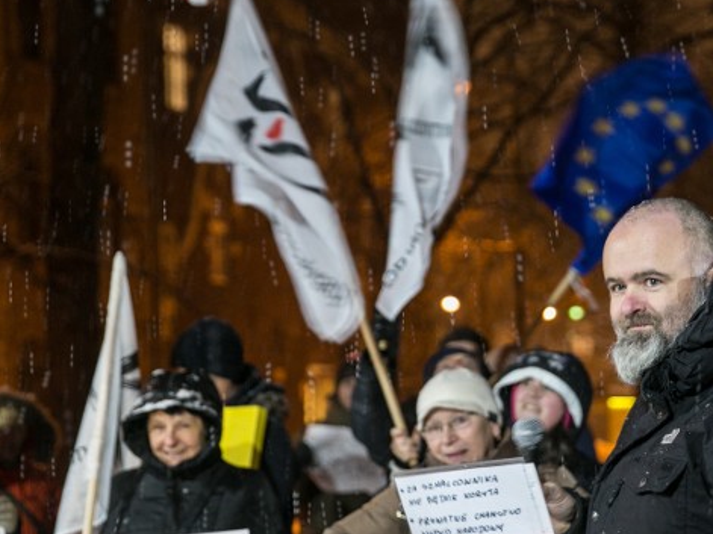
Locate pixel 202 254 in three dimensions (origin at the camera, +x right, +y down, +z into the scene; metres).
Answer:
(-3.54, -0.27, 27.89)

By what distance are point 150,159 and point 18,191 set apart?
6.89 metres

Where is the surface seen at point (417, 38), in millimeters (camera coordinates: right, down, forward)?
(341, -1276, 6742)

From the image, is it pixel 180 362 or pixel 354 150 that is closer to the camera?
pixel 180 362

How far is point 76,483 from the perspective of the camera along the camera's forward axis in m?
5.14

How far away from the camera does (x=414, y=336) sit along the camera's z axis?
24144 mm

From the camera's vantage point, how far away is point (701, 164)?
16.0m

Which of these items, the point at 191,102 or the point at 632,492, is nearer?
the point at 632,492

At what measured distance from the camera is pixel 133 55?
86.2 ft

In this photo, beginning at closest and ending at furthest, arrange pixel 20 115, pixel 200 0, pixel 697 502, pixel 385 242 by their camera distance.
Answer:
pixel 697 502 < pixel 200 0 < pixel 385 242 < pixel 20 115

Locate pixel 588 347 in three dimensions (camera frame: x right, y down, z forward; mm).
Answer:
(6576, 2275, 33627)

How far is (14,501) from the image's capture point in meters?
5.54

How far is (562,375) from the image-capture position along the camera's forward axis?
5541mm

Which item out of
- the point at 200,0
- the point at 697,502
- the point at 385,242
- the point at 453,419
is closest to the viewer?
the point at 697,502

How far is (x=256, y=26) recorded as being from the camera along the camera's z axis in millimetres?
6493

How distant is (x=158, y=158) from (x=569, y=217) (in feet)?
66.8

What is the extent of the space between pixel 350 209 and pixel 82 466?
13.0 metres

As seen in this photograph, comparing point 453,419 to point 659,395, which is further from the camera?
point 453,419

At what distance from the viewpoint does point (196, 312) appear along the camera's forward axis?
22.1 meters

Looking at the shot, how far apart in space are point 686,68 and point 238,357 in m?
3.01

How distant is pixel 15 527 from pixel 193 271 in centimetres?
2223

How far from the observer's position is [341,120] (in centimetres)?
1929

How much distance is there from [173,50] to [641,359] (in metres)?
26.0
